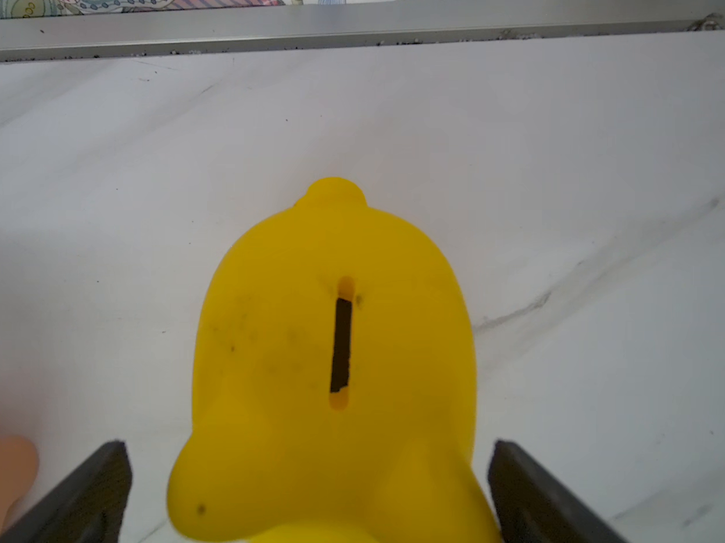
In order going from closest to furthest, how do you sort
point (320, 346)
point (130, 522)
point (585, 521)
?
point (585, 521)
point (320, 346)
point (130, 522)

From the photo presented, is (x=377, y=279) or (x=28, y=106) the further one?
(x=28, y=106)

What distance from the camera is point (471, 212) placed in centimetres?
21.3

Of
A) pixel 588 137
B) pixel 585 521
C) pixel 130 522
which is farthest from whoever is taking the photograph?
pixel 588 137

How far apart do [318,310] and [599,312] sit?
16.9 cm

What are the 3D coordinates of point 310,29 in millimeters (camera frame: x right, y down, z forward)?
(-34, -139, 231)

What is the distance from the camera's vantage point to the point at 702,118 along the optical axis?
0.231 m

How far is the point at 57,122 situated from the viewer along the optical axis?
19.7 cm

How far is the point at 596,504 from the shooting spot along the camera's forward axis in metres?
0.206

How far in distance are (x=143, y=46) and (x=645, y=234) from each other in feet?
0.974

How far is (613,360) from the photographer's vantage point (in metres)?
0.213

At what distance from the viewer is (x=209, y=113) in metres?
0.205

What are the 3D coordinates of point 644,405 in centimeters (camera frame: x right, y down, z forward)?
(13.1, 5.8, 21.2)

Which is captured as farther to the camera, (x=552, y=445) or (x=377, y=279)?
(x=552, y=445)

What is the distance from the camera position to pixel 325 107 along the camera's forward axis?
0.212 metres

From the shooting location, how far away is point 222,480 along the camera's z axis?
89 millimetres

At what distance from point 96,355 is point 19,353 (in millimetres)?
42

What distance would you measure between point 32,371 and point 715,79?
1.281 feet

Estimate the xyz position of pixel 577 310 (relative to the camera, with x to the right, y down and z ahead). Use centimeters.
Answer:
(10.3, 1.7, 21.4)

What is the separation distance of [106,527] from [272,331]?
0.055m

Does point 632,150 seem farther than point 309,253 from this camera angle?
Yes

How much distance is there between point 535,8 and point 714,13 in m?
0.101

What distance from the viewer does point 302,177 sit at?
207mm
